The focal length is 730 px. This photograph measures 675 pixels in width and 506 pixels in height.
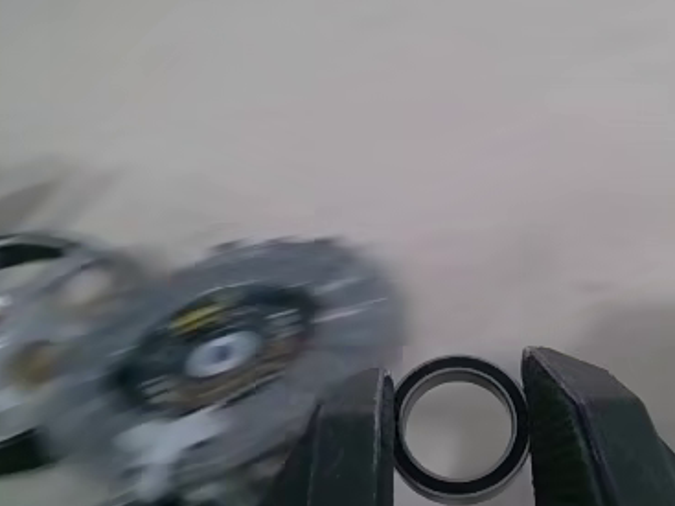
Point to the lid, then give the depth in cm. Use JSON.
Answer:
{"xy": [228, 343], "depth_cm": 19.4}

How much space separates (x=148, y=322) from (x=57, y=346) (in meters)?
0.031

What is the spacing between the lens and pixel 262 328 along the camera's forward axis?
19.5 centimetres

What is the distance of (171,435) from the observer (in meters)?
0.174

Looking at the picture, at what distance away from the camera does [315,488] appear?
0.070 metres

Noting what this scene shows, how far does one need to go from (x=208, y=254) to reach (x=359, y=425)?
0.552 ft

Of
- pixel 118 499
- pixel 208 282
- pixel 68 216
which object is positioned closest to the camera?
pixel 118 499

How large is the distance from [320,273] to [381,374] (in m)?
0.113

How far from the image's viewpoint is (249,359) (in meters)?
0.188

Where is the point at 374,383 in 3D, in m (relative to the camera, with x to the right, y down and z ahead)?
(0.005, 0.016, 0.089)

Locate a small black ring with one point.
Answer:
(458, 492)

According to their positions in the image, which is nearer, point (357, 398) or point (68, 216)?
point (357, 398)

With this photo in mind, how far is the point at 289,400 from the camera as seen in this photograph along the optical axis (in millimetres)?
172

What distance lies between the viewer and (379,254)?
21.3 centimetres

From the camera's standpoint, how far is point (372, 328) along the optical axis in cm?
18.6

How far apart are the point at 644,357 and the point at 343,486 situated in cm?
11.5

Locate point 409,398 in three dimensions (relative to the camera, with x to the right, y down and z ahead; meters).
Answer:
(0.012, 0.023, 0.115)

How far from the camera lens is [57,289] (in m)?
0.242
